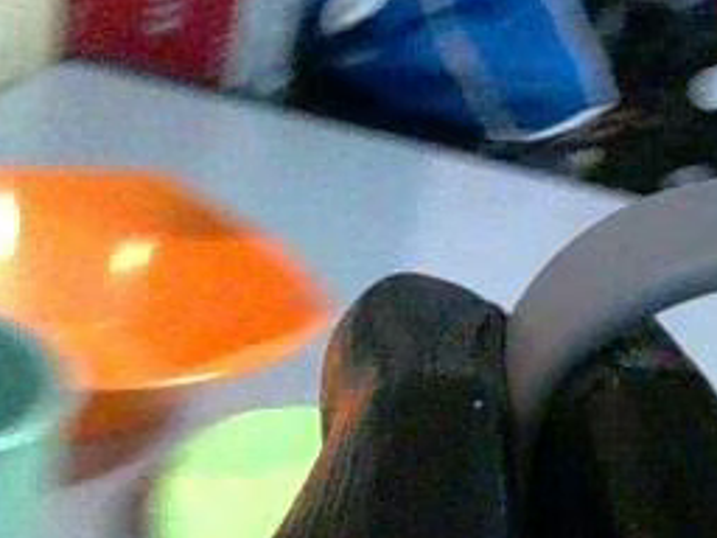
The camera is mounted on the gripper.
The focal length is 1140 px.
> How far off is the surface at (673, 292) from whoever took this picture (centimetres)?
7.7 centimetres
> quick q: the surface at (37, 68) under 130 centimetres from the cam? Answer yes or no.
yes
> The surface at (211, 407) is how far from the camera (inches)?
17.9 inches
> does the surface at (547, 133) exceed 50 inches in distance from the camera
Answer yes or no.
no
